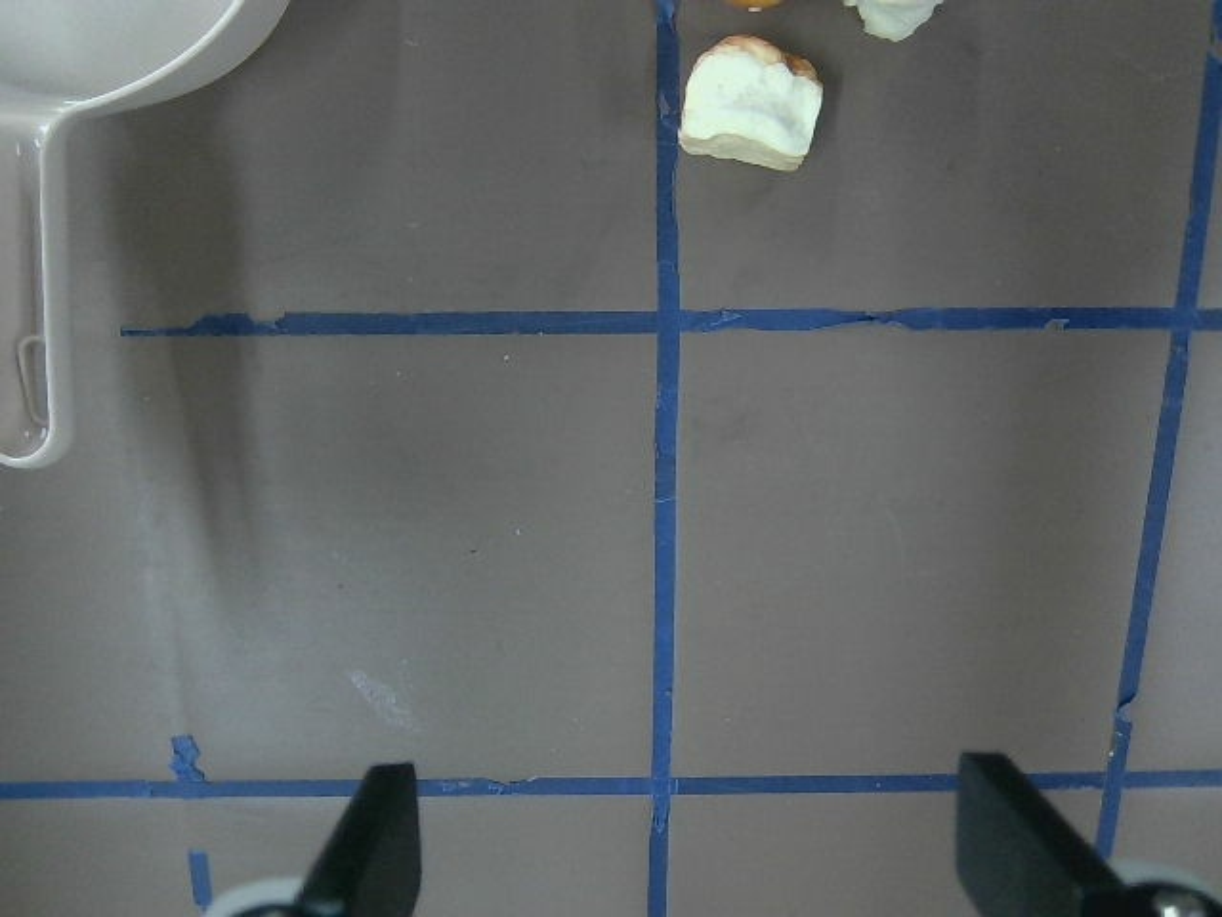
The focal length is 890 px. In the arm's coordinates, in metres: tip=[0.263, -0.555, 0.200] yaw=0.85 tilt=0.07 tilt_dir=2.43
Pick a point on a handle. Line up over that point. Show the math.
Handle: pixel (35, 421)
Where the gripper would land: (645, 575)
Gap right in the image ≈ -0.254 m
Gap up in the image ≈ 0.072 m
Image right, in the arm's axes = (cos(yaw), sin(yaw)) = (cos(0.85), sin(0.85)) = (0.660, 0.751)
Image up, in the arm's axes = (-sin(yaw), cos(yaw)) = (-0.751, 0.660)
Move = gap right × image right + gap up × image up = -0.254 × (0.660, 0.751) + 0.072 × (-0.751, 0.660) = (-0.222, -0.143) m
Target = tip + move = (0.263, -0.555) + (-0.222, -0.143) = (0.041, -0.698) m
Length of the move = √((-0.222)² + (-0.143)²) = 0.264 m
Lined up to begin with (within 0.02 m)? 0.264 ≥ 0.02, so no
